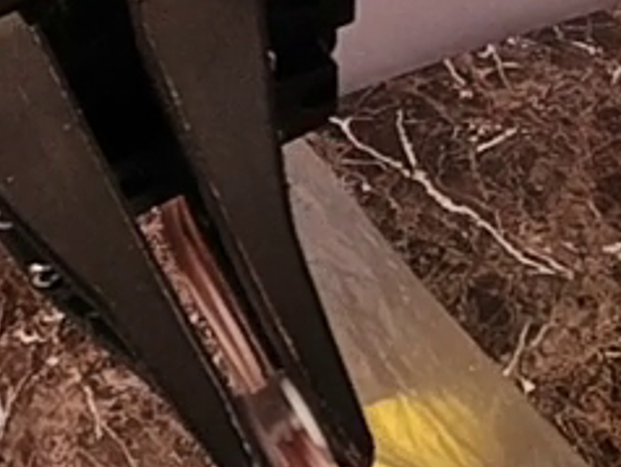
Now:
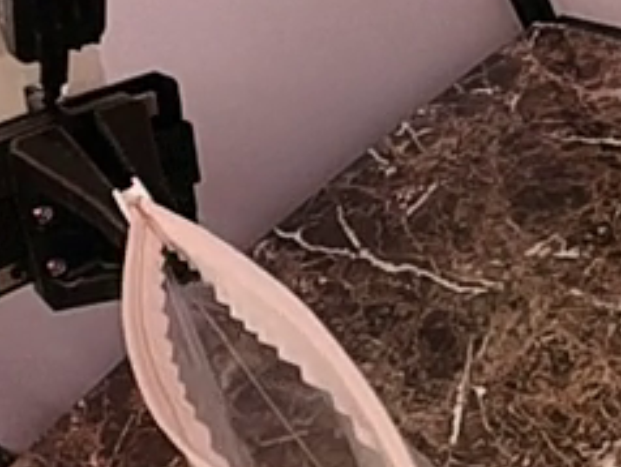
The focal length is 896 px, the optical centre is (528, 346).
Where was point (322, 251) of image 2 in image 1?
[371, 154]
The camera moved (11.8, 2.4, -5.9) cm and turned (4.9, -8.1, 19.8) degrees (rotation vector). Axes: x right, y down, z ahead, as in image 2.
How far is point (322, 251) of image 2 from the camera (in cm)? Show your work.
In image 1: (371, 154)
Lens distortion: small
With the camera's turn undone = (371, 154) rotated by (-4.9, 8.1, -19.8) degrees = (457, 275)
Parallax in x = 457 - 322 = 135 px
Pixels from centre = 457 - 528 = -71 px
Depth = (focal length * move right - pixels from centre * move ahead) / parallax = (896 * 11.8 - (-71) * (-5.9)) / 135 = (10572.8 - 418.9) / 135 = 10153.9 / 135 = 75.2 cm
